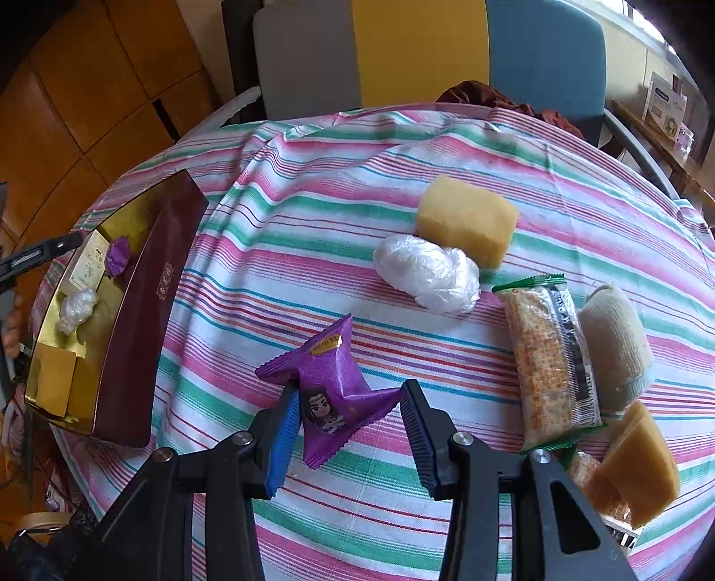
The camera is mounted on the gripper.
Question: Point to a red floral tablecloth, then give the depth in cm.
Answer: not found

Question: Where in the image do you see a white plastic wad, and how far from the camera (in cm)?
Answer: [423, 271], 14.1 cm

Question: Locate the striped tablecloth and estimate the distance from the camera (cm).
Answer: [313, 188], 23.6 cm

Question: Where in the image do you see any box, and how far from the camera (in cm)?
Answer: [148, 313], 17.2 cm

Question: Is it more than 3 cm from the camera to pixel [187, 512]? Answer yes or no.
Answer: yes

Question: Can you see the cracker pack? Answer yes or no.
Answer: yes

